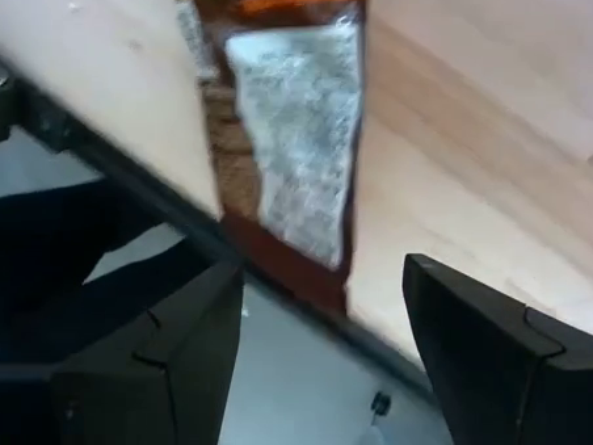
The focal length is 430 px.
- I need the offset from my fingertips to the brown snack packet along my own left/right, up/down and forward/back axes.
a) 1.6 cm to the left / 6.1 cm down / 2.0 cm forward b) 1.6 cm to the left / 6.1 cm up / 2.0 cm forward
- b
